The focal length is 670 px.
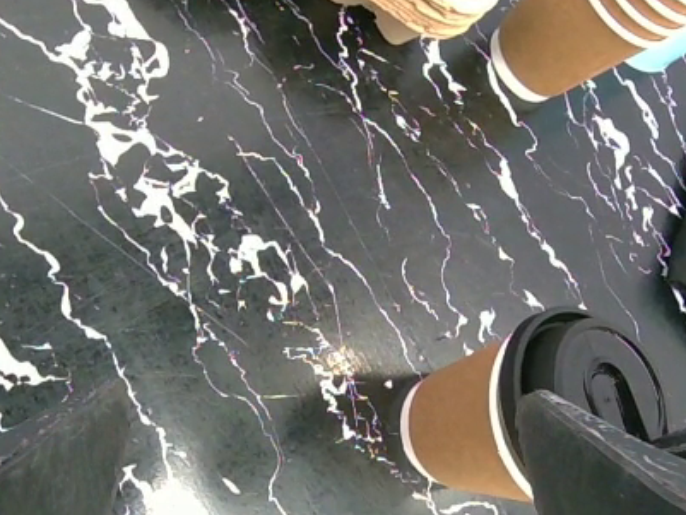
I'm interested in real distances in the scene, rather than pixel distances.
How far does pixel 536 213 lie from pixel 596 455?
1.184 feet

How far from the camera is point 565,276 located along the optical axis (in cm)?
44.7

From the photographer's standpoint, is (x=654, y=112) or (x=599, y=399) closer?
(x=599, y=399)

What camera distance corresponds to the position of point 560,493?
12.2cm

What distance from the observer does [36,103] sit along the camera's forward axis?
12.39 inches

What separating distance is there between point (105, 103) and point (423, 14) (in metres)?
0.176

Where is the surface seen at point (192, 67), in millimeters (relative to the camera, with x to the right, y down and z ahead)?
(-79, -99, 360)

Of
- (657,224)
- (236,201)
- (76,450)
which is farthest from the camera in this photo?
(657,224)

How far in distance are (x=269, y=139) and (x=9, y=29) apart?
0.134 meters

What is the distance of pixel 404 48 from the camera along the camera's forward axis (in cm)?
43.8

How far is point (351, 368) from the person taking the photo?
1.148 ft

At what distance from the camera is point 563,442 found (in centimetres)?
12.2

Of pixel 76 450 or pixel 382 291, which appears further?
pixel 382 291

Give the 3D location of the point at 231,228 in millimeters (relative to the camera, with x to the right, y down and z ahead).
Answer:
(-57, -14, 342)

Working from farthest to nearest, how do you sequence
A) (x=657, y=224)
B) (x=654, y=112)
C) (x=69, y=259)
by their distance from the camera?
(x=654, y=112) > (x=657, y=224) > (x=69, y=259)

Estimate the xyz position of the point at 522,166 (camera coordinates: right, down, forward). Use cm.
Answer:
(12.1, -6.0, 45.9)

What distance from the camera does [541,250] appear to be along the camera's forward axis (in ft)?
1.454

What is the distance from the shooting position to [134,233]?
0.317 meters

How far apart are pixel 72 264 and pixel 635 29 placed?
1.076ft

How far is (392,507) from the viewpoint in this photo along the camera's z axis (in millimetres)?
337

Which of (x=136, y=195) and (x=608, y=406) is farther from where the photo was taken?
(x=136, y=195)

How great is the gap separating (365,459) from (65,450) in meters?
0.247

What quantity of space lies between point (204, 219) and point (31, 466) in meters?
0.247
